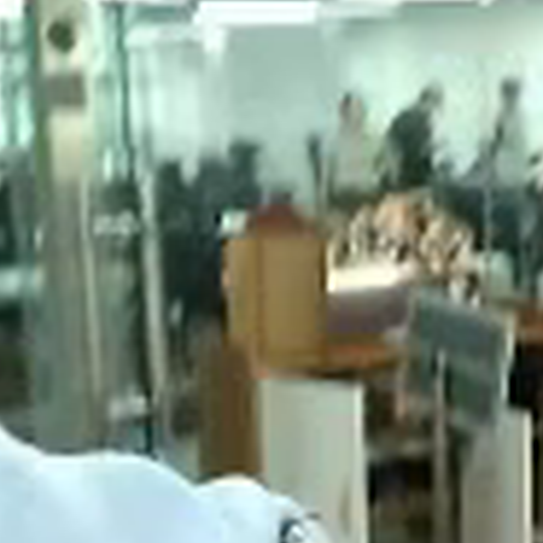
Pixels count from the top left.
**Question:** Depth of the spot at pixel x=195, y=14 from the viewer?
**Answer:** around 325 cm

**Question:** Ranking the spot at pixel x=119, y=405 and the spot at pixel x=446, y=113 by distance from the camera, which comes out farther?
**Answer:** the spot at pixel x=446, y=113

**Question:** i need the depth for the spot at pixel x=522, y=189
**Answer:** around 344 cm

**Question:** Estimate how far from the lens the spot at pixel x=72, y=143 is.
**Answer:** around 287 cm

